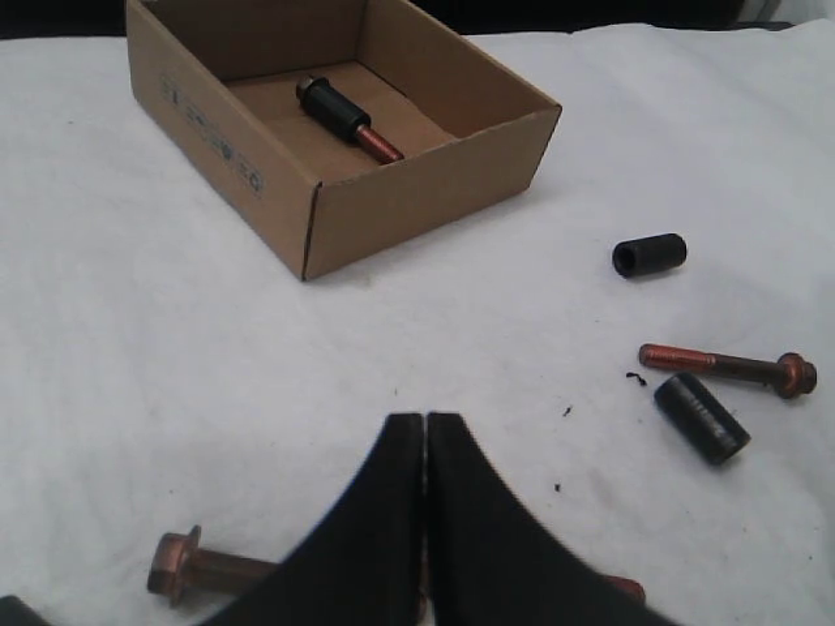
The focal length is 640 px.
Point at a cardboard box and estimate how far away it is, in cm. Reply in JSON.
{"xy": [363, 42], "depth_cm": 39.4}
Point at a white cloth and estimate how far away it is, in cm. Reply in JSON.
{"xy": [184, 385], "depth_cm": 21.6}
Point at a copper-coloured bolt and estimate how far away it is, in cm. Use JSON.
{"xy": [180, 566], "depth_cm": 16.3}
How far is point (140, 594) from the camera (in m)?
0.169
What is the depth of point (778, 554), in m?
0.222
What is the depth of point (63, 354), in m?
0.213
